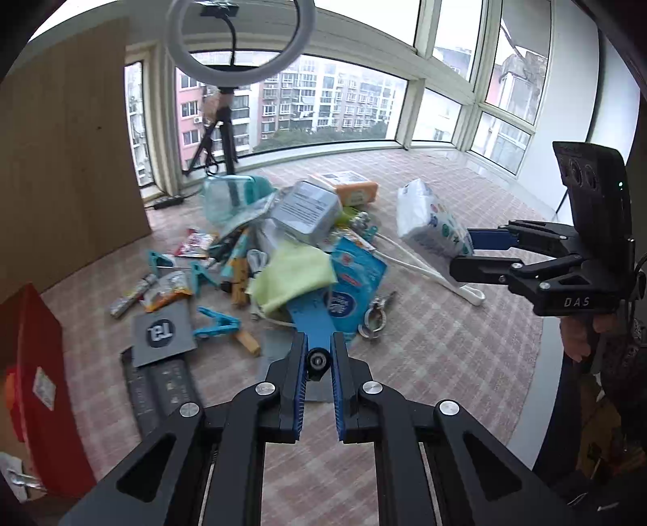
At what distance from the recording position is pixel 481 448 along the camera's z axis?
0.04m

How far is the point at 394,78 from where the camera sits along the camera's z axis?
66.6 centimetres

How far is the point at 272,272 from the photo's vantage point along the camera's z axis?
26.3cm

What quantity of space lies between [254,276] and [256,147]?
0.44 m

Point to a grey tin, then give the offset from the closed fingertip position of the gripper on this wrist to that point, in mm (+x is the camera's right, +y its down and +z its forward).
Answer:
(307, 211), offset (-14, -109, 158)

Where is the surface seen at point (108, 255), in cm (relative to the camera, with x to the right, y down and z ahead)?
(-34.9, -3.0, 30.0)

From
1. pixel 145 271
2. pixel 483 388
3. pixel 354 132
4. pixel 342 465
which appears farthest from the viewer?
pixel 354 132

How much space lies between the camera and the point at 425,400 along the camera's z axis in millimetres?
212

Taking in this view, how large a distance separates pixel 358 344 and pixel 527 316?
317 mm

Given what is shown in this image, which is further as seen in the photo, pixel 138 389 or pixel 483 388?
pixel 483 388

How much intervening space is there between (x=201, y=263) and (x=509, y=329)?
0.45 meters

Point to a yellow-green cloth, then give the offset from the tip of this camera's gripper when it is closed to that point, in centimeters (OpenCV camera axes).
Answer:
(292, 275), offset (-2.6, -3.3, 11.8)

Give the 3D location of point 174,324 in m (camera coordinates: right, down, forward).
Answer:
(-0.152, 0.053, 0.226)

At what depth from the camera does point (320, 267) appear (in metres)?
0.24

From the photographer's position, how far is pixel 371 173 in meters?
0.62

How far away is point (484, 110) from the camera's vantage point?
101.4 centimetres

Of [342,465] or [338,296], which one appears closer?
[342,465]

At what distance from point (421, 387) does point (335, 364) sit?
182 millimetres

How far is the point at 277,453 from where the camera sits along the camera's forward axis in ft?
0.55
